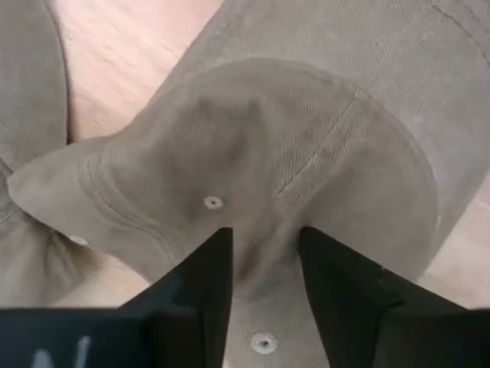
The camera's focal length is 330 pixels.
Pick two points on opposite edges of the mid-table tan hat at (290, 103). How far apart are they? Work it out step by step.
Real size: about 12.2 cm
Edge pixels: (210, 21), (435, 252)
Apparent size = sqrt((435 - 210)^2 + (252 - 21)^2) = 322 px
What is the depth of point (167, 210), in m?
0.117
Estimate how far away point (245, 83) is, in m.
0.097
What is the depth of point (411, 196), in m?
0.105
